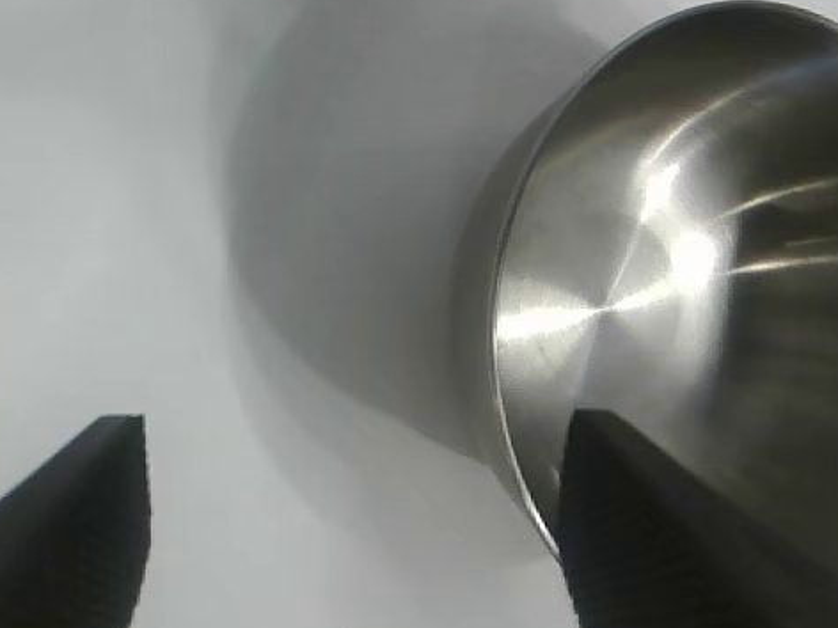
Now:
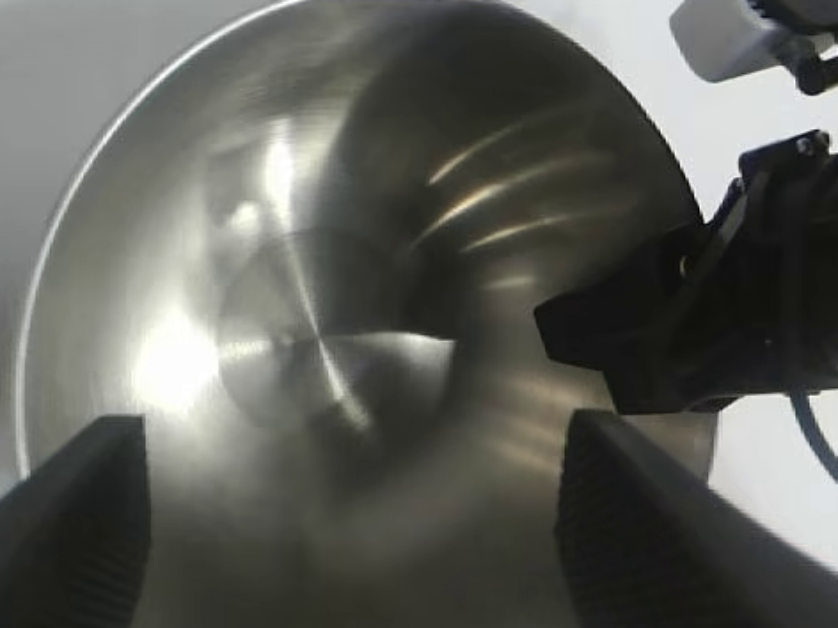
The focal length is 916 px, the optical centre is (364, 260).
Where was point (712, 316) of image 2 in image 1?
moved
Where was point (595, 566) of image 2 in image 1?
on the gripper
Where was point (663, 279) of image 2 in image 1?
moved
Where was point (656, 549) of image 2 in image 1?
on the gripper
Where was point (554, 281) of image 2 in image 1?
moved
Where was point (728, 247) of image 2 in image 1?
moved
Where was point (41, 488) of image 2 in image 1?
on the gripper
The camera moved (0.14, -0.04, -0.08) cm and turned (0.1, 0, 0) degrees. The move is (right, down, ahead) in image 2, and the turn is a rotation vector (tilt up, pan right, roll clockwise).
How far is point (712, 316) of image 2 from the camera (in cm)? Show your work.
In image 1: it moved, so can't triangulate
Depth by eye ≈ 24.2 cm
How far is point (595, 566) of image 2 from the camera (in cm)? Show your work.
In image 1: it moves with the camera, so can't triangulate
Depth by eye ≈ 10.9 cm
